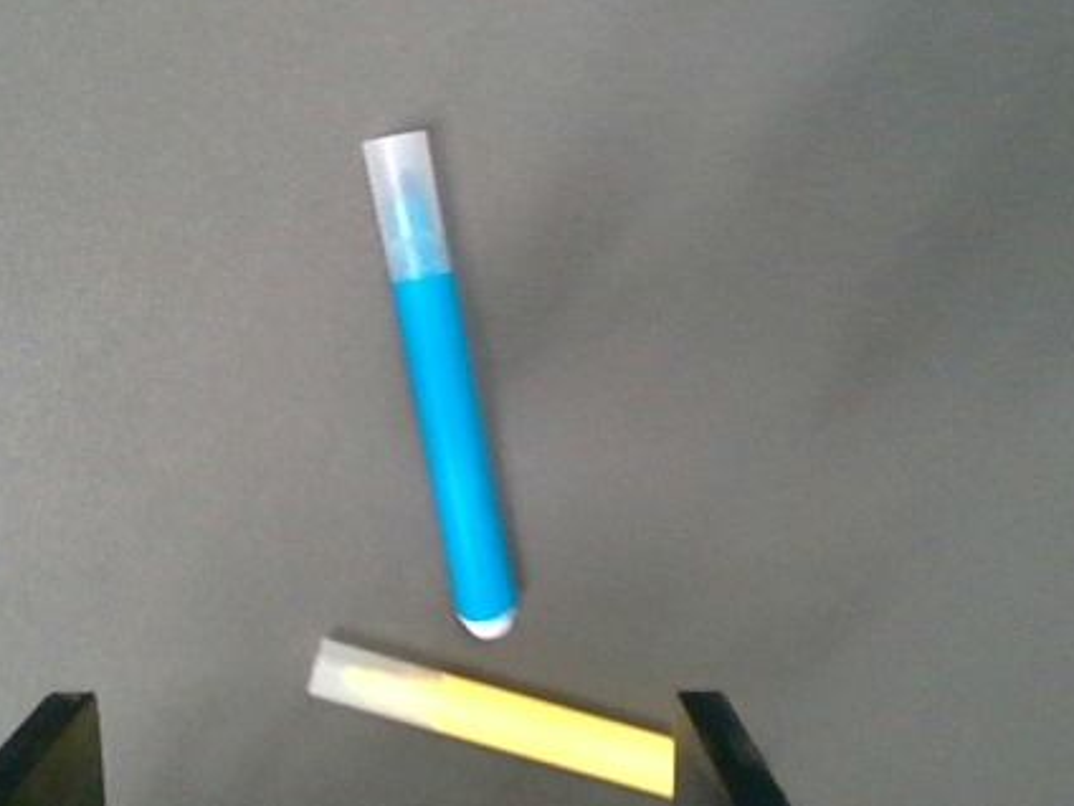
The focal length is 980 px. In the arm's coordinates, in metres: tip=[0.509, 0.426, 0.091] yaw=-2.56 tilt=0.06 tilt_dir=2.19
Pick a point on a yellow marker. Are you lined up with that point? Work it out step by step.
Yellow marker: pixel (523, 726)
Spot straight below the gripper: (387, 532)
Offset right in the image: about 0.036 m
Offset up in the image: about -0.054 m
Image right, in the arm's axes = (cos(yaw), sin(yaw)) = (cos(-2.56), sin(-2.56)) = (-0.836, -0.549)
Image up, in the arm's axes = (-sin(yaw), cos(yaw)) = (0.549, -0.836)
Move = offset right * image right + offset up * image up = 0.036 * (-0.836, -0.549) + (-0.054) * (0.549, -0.836) = (-0.060, 0.025) m
Goal = tip + move = (0.509, 0.426) + (-0.060, 0.025) = (0.449, 0.451) m
Length of the move = sqrt((-0.060)^2 + 0.025^2) = 0.065 m
Lined up (within 0.02 m)? 0.065 >= 0.02, so no
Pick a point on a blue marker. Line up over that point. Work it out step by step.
Blue marker: pixel (401, 160)
Spot straight below the gripper: (387, 532)
Offset right in the image: about 0.005 m
Offset up in the image: about 0.098 m
Image right, in the arm's axes = (cos(yaw), sin(yaw)) = (cos(-2.56), sin(-2.56)) = (-0.836, -0.549)
Image up, in the arm's axes = (-sin(yaw), cos(yaw)) = (0.549, -0.836)
Move = offset right * image right + offset up * image up = 0.005 * (-0.836, -0.549) + 0.098 * (0.549, -0.836) = (0.050, -0.085) m
Goal = tip + move = (0.509, 0.426) + (0.050, -0.085) = (0.559, 0.341) m
Length of the move = sqrt(0.050^2 + (-0.085)^2) = 0.099 m
Lined up before the move (within 0.02 m)? 0.099 >= 0.02, so no
